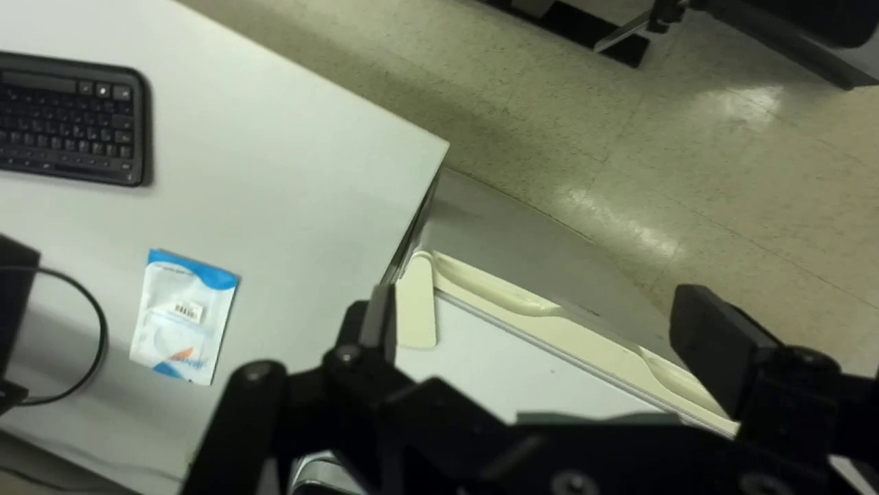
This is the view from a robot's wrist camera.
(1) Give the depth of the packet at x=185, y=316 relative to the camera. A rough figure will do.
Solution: Approx. 32in
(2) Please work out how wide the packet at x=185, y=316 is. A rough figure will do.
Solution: Approx. 6in
